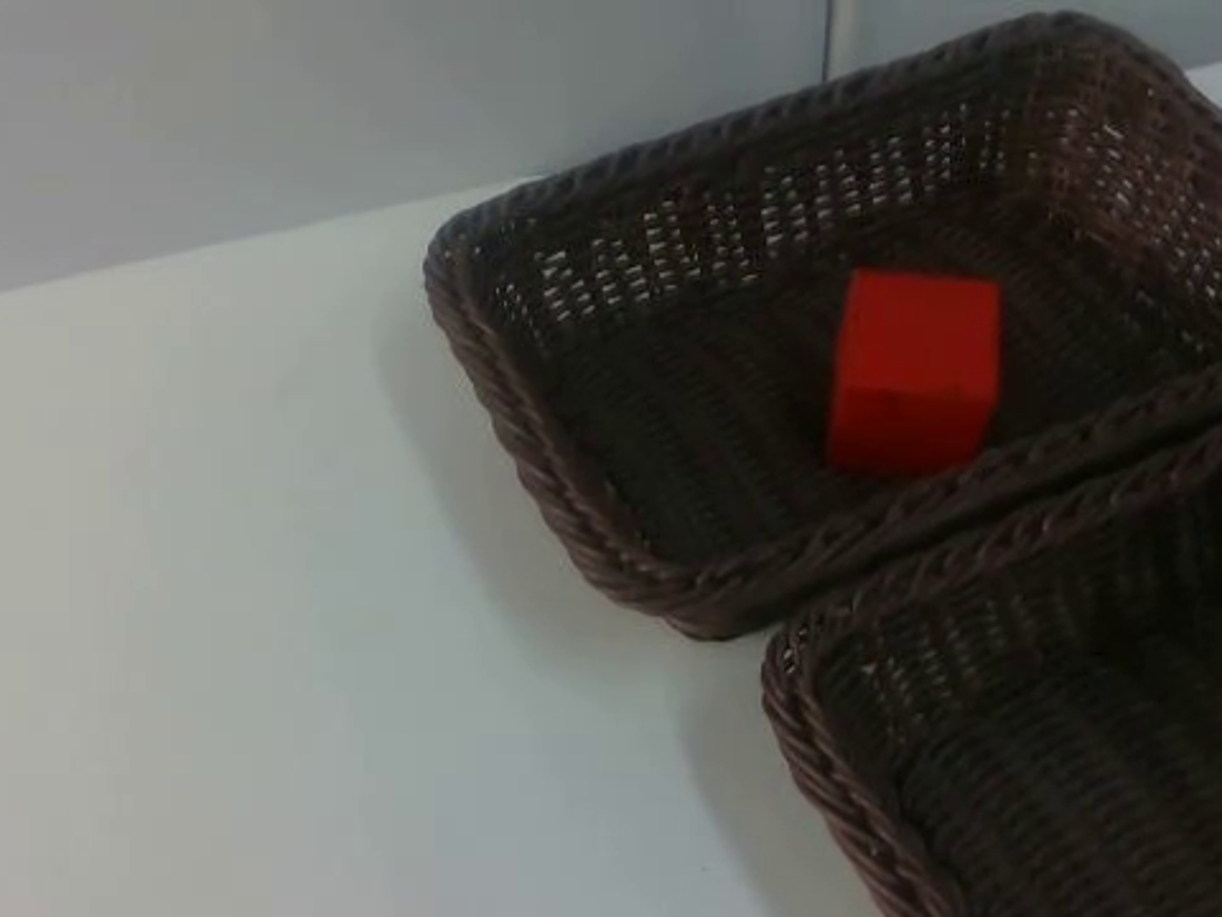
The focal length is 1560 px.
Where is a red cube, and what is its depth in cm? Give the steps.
Position in the image: (920, 345)
Opposite edges: (906, 471), (927, 276)
Span in the image = √((927 − 906)² + (471 − 276)²) = 196 px
Actual span ≈ 6.5 cm
Depth = focal length × actual span ÷ span in the image = 1560 × 6.5 ÷ 196 = 51.7 cm
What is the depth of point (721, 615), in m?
0.467
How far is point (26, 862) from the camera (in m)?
0.496
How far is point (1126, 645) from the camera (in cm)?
51.1
